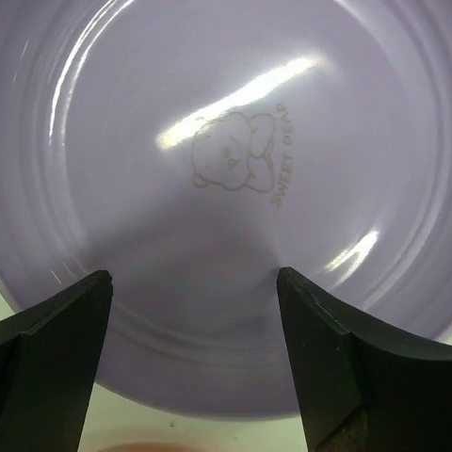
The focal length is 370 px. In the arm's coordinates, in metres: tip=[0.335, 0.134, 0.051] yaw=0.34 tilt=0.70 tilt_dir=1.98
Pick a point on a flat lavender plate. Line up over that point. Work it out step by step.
Flat lavender plate: pixel (224, 113)
Spot straight below the gripper: (196, 268)
Gap right in the picture ≈ 0.012 m
Gap up in the picture ≈ 0.064 m
Picture right, in the arm's axes = (cos(yaw), sin(yaw)) = (cos(0.34), sin(0.34)) = (0.943, 0.333)
Picture up, in the arm's axes = (-sin(yaw), cos(yaw)) = (-0.333, 0.943)
Move = gap right × picture right + gap up × picture up = 0.012 × (0.943, 0.333) + 0.064 × (-0.333, 0.943) = (-0.010, 0.064) m
Goal = tip + move = (0.335, 0.134) + (-0.010, 0.064) = (0.325, 0.198) m
Distance to move = √((-0.010)² + 0.064²) = 0.065 m
Lined up before the move (within 0.02 m)? 0.065 ≥ 0.02, so no
